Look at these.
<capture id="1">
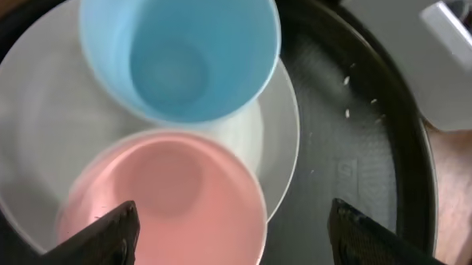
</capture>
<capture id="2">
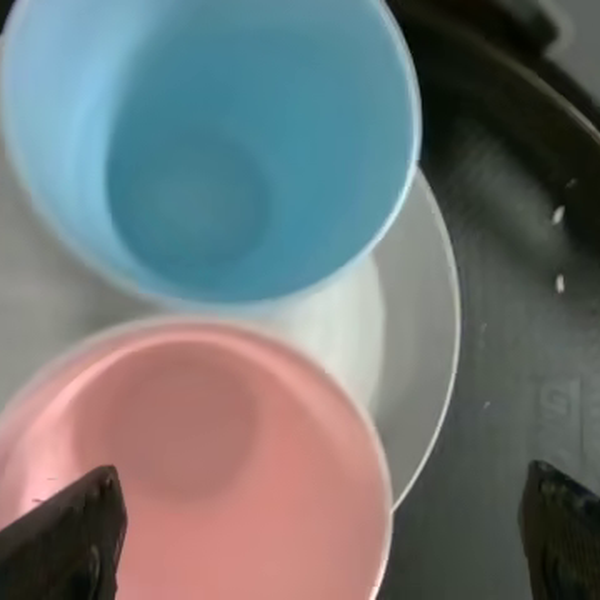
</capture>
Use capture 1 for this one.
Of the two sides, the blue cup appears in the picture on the left.
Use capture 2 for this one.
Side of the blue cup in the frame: left.
